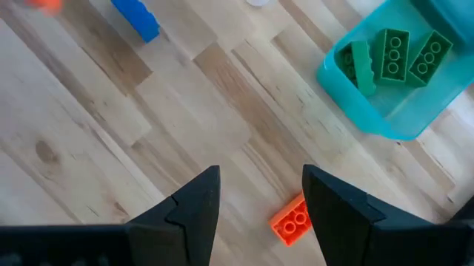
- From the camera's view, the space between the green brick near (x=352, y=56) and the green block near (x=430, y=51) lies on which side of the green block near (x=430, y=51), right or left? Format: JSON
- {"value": "left"}
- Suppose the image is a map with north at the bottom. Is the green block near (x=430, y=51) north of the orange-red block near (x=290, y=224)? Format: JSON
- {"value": "no"}
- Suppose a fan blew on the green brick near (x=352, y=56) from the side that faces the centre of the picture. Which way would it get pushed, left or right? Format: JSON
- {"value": "right"}
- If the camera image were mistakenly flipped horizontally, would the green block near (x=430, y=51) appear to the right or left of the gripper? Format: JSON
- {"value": "left"}
